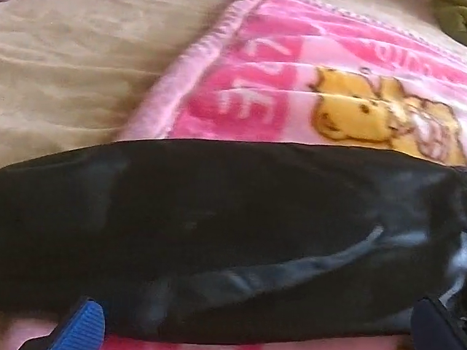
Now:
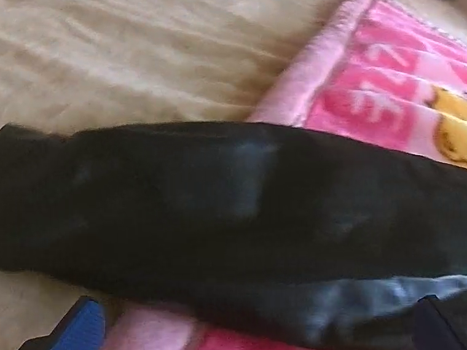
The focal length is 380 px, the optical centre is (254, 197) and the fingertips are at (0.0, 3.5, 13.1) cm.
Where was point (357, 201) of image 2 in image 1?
[202, 200]
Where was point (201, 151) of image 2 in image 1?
[57, 179]
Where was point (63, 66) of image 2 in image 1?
out of view
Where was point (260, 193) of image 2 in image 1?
[108, 208]
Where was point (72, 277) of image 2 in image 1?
out of view
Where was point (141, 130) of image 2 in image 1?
[15, 168]
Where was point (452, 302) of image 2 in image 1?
[308, 285]
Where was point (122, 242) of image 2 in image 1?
out of view
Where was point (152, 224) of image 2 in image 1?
[18, 248]
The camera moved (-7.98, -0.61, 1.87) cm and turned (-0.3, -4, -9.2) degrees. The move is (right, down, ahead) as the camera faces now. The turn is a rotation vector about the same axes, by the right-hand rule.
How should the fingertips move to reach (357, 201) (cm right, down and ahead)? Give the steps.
Same point in image 1: (202, 200)
Lens distortion: small
Corrected for the turn = (202, 200) rotated by (0.3, 4, 9.2) degrees = (229, 192)
Parallax in x = 229 - 357 = -128 px
Pixels from centre = 229 - 254 = -25 px
Depth = (focal length · move right - pixels from centre · move ahead) / parallax = (380 · (-7.98) - (-25) · 1.87) / (-128) = (-3032.4 - (-46.75)) / (-128) = -2985.65 / (-128) = 23.3 cm
Right of the camera ≈ 6.5 cm
Down from the camera ≈ 0.2 cm
From the fingertips = (right, down, depth) - fingertips = (6.5, 0.2, 23.3) - (0.0, 3.5, 13.1) = (6.5, -3.3, 10.2) cm
Would the fingertips close on that exact spot? no
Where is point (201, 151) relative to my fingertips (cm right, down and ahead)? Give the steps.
Same point in image 1: (57, 179)
Lens distortion: too large to triangulate
Estimated depth ≈ 21.7 cm
Right of the camera = (x - centre x) · depth / focal length = (201 - 254) · 21.7 / 380 = -3.0 cm
Down from the camera = (y - centre y) · depth / focal length = (151 - 197) · 21.7 / 380 = -2.6 cm
From the fingertips = (right, down, depth) - fingertips = (-3.0, -2.6, 21.7) - (0.0, 3.5, 13.1) = (-3.0, -6.1, 8.6) cm
Would the fingertips close on that exact spot? no
